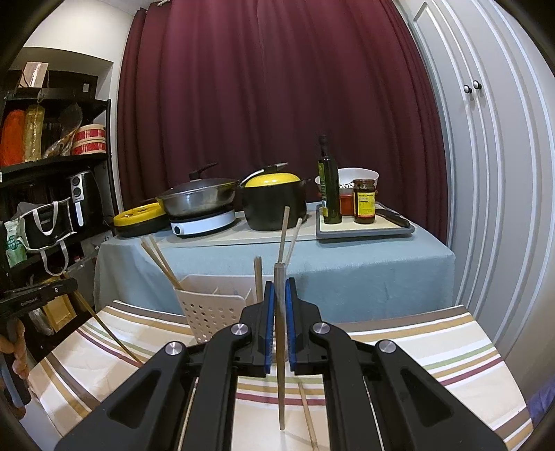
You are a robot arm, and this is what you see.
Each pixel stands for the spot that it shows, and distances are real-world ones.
direct distance point x=196, y=243–point x=289, y=62: 35.7 in
range to point x=289, y=62: 30.0 in
depth to point x=122, y=198: 39.9 in
point x=161, y=127 depth: 38.5 in
point x=135, y=134 depth value: 37.7 in
3D distance between point x=135, y=134 and point x=122, y=198: 15.6 in
point x=257, y=89 distance from viewpoint: 34.1 in
point x=313, y=338 camera range: 3.0 in
